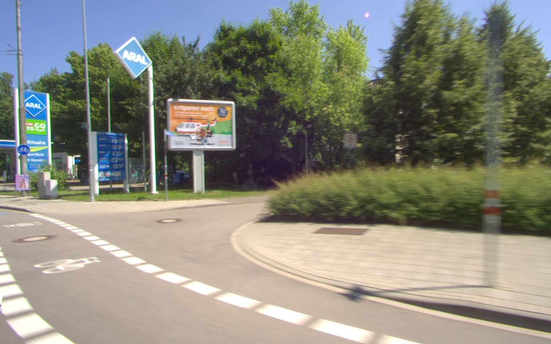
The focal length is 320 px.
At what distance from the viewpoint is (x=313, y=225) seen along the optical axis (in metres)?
8.25

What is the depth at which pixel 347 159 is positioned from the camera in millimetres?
28820

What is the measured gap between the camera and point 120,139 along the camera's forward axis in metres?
18.6

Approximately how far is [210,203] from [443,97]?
10.7 metres

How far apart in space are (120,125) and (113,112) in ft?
7.66

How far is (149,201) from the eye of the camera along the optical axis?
15.6m

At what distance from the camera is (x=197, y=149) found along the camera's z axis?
18660mm

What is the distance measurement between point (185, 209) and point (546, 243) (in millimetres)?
11677

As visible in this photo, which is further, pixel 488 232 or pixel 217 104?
pixel 217 104

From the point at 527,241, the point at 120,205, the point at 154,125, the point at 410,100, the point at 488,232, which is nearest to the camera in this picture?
the point at 527,241

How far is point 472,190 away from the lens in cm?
694

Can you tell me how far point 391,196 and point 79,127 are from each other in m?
36.3

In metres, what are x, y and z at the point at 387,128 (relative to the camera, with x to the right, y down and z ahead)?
(4.27, -1.58, 11.88)

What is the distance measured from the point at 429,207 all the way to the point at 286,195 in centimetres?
410

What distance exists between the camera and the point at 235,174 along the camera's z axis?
33067 mm

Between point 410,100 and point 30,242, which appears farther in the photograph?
point 410,100

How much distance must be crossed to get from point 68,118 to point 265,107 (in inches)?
1036

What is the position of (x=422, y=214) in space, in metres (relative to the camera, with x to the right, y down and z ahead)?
(3.47, 0.95, 7.34)

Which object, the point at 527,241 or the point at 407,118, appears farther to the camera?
the point at 407,118

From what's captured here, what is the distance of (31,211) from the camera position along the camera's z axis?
43.2 ft

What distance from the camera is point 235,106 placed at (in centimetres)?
2110

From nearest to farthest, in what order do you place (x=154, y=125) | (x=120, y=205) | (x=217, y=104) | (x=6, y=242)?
(x=6, y=242)
(x=120, y=205)
(x=154, y=125)
(x=217, y=104)

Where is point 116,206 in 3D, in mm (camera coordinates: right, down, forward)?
(-7008, 1464, 14023)
